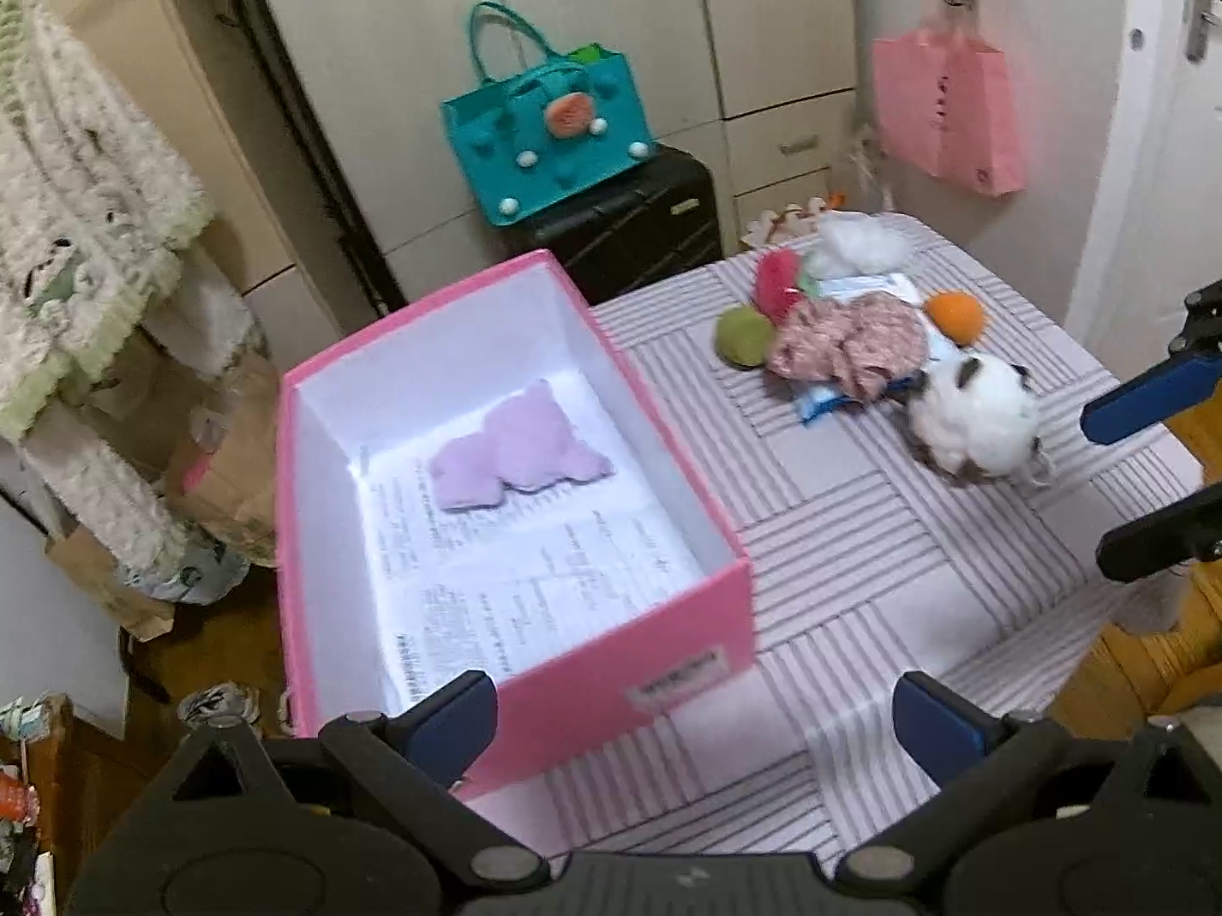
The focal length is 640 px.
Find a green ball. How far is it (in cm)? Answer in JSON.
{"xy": [742, 337], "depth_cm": 43.7}
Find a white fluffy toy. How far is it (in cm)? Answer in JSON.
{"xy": [978, 421], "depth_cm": 33.3}
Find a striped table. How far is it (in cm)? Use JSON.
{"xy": [853, 549], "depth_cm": 36.2}
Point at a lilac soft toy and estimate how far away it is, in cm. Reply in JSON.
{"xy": [519, 446], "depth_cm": 39.8}
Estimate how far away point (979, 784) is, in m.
0.075
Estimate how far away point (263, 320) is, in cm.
103.1
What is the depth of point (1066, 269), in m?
0.889
